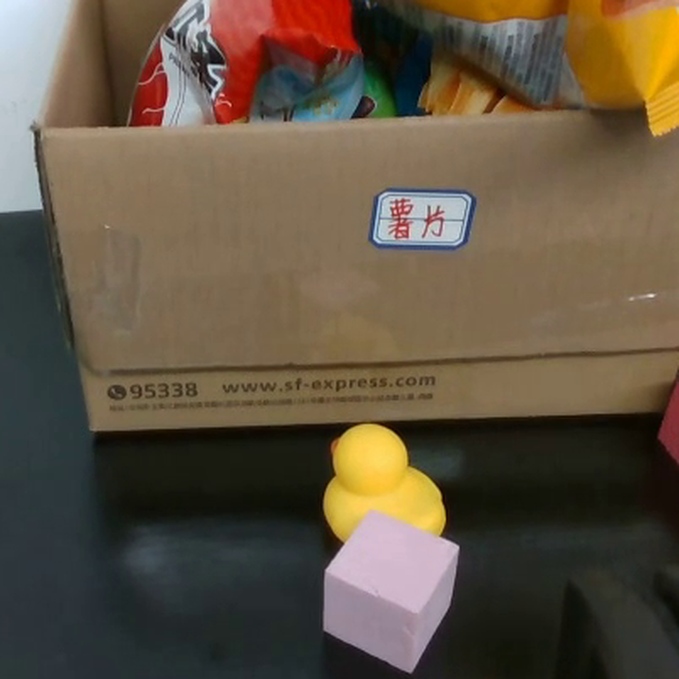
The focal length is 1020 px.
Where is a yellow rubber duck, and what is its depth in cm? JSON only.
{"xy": [372, 473], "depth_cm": 41.1}
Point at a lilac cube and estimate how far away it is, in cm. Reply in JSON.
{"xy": [391, 575], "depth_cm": 36.9}
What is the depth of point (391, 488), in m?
0.413
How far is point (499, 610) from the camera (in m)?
0.400
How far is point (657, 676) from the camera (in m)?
0.086
